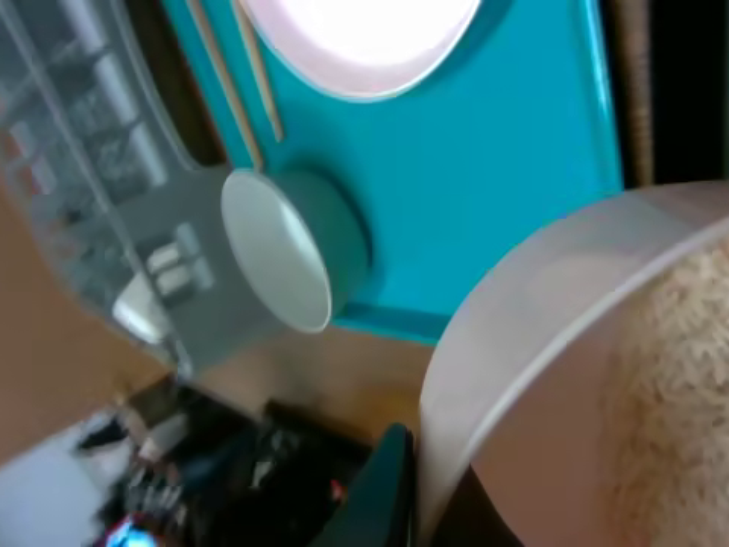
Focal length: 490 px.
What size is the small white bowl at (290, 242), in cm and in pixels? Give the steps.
True span ≈ 10.0 cm
Edge pixels: (258, 173), (337, 310)
Span in the image = sqrt((337 - 258)^2 + (310 - 173)^2) = 158 px
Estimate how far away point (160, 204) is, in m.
0.40
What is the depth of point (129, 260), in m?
0.39
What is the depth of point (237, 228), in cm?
37.1
